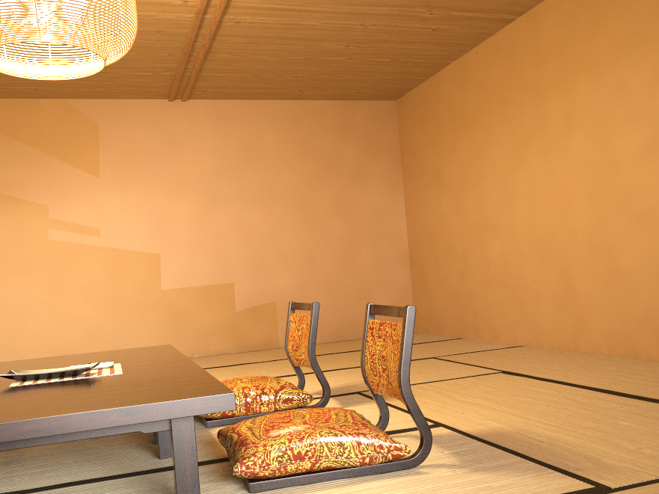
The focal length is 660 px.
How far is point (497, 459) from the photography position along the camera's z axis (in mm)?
2231

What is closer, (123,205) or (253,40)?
(253,40)

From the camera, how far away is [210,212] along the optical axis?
6.47 m

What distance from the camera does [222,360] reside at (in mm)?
5872

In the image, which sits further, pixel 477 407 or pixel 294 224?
pixel 294 224

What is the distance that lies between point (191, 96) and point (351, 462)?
4.98 m

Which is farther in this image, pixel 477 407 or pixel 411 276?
pixel 411 276

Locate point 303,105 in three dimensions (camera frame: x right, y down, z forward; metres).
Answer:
(-0.27, -1.45, 6.85)

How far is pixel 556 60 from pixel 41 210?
4481mm

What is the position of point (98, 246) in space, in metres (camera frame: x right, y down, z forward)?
(-2.14, -0.01, 6.11)

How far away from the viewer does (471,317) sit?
5.97m

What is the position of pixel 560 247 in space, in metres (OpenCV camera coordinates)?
(1.65, 0.00, 4.77)

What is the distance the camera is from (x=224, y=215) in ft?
21.4

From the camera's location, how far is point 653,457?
2.13 metres

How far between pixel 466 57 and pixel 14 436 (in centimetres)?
507

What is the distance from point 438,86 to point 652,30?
100 inches

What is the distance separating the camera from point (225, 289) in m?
6.46

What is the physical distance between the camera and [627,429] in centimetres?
250

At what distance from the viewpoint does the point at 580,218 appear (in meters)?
4.56

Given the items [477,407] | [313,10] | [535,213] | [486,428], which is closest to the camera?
[486,428]

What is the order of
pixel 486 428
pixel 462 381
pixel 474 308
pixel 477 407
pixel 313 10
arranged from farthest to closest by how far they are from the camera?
pixel 474 308
pixel 313 10
pixel 462 381
pixel 477 407
pixel 486 428

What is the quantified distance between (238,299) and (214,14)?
2.88m

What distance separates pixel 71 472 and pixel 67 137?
432 cm
